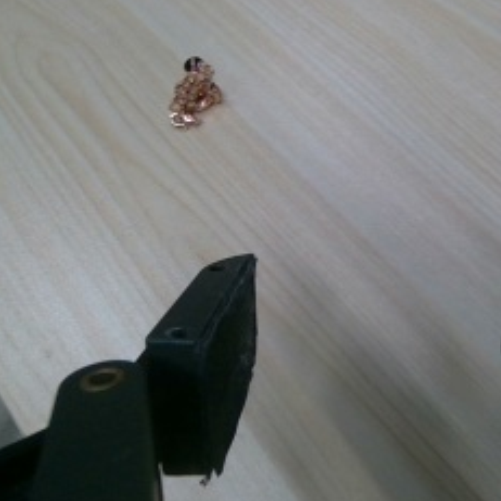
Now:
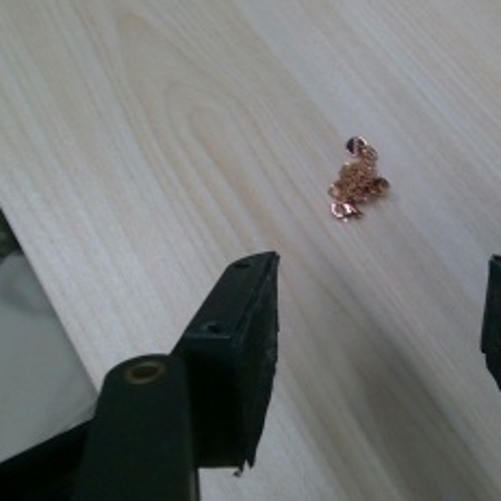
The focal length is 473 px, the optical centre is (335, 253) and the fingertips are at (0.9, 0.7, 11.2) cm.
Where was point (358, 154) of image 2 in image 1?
[195, 71]
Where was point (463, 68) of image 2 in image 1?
out of view
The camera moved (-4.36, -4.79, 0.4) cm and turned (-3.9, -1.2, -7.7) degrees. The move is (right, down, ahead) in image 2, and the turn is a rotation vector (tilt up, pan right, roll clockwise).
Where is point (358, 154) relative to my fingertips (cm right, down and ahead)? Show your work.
In image 1: (195, 71)
Lens distortion: small
With the camera's turn undone = (195, 71) rotated by (3.9, 1.2, 7.7) degrees = (230, 17)
Disparity in y = 17 − 154 = -137 px
Pixels from centre = 17 − 253 = -236 px
Depth = (focal length × move down − pixels from centre × move ahead) ÷ disparity = (473 × (-4.79) − (-236) × 0.4) ÷ (-137) = (-2265.67 − (-94.4)) ÷ (-137) = -2171.27 ÷ (-137) = 15.8 cm
Right of the camera = (x − centre x) × depth ÷ focal length = (358 − 335) × 15.8 ÷ 473 = 0.8 cm
Down from the camera = (y − centre y) × depth ÷ focal length = (154 − 253) × 15.8 ÷ 473 = -3.3 cm
From the fingertips = (right, down, depth) − fingertips = (0.8, -3.3, 15.8) − (0.9, 0.7, 11.2) = (-0.1, -4.0, 4.6) cm
If I closed now, would that point be between the fingertips? no
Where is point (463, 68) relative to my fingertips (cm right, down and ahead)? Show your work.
In image 1: out of view, so can't triangulate
Depth by eye ≈ 16.4 cm
Right of the camera = (x − centre x) × depth ÷ focal length = (463 − 335) × 16.4 ÷ 473 = 4.4 cm
Down from the camera = (y − centre y) × depth ÷ focal length = (68 − 253) × 16.4 ÷ 473 = -6.4 cm
From the fingertips = (right, down, depth) − fingertips = (4.4, -6.4, 16.4) − (0.9, 0.7, 11.2) = (3.5, -7.1, 5.2) cm
If I closed now, would that point be between the fingertips? no
